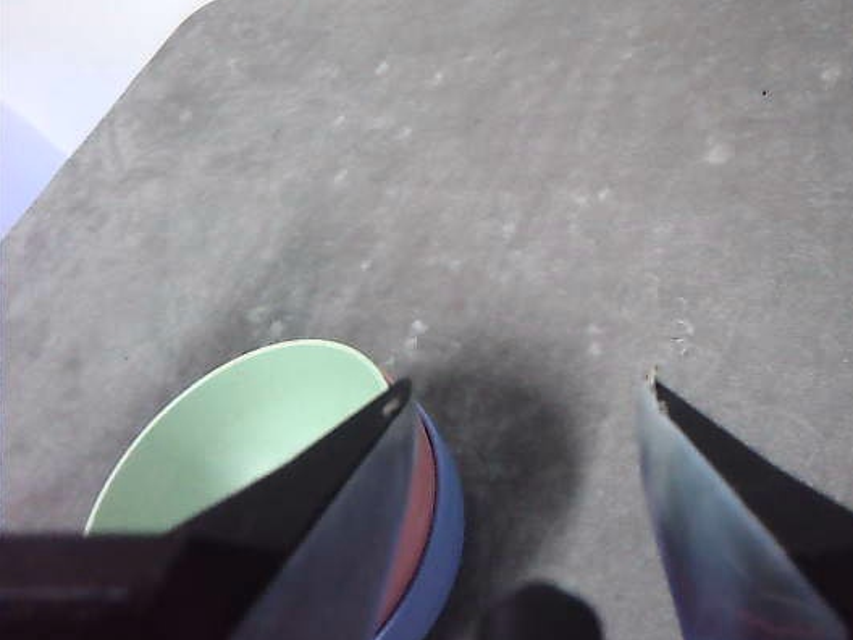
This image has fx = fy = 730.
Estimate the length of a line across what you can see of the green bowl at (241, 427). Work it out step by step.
Physical span ≈ 13.7 cm
Opposite edges: (89, 516), (357, 350)
Apparent span = √((357 − 89)² + (516 − 350)²) = 315 px
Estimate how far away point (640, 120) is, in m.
0.508
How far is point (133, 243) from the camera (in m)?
0.674
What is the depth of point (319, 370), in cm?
35.5
